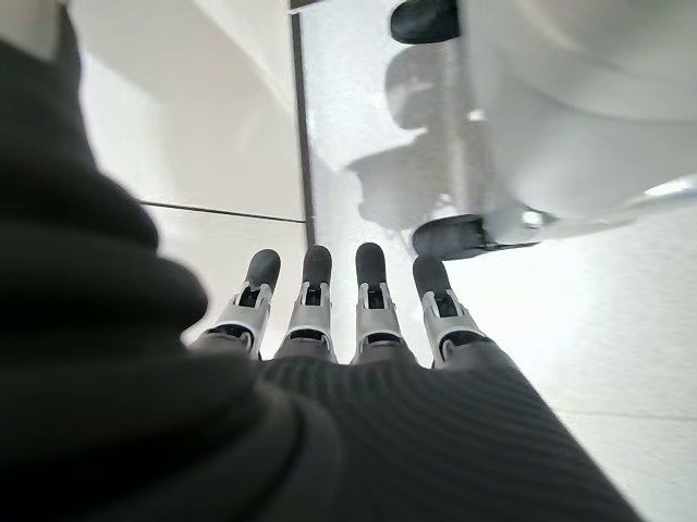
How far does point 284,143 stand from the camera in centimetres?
43.9

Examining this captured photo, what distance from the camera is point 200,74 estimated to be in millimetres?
304

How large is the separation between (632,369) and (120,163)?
1.942 ft

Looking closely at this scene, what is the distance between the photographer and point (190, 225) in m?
0.28

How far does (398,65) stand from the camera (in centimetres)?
49.0

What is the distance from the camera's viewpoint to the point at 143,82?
9.80 inches

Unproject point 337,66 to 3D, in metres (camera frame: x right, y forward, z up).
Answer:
(0.029, 0.523, 0.318)

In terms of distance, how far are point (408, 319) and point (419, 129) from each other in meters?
0.29

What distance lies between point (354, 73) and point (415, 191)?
21.6 cm

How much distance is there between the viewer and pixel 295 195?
1.503ft

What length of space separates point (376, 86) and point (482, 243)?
292 mm

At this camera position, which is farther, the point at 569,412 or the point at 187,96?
the point at 569,412

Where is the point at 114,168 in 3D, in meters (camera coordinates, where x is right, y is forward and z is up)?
(-0.142, 0.226, 0.066)

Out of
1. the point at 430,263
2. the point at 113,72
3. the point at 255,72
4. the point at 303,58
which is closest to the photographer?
the point at 430,263

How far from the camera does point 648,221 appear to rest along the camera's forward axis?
0.39 meters

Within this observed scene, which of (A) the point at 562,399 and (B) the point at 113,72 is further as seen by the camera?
(A) the point at 562,399

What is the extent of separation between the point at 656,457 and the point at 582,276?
24.1 centimetres

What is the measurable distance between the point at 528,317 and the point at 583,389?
11.1cm

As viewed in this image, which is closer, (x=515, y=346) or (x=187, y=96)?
(x=187, y=96)

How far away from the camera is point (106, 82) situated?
0.22 meters

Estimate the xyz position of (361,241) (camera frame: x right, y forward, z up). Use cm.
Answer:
(6.7, 51.4, 3.4)

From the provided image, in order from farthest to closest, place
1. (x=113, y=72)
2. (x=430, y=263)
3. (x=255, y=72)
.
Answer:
(x=255, y=72)
(x=113, y=72)
(x=430, y=263)

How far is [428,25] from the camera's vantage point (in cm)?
44.2
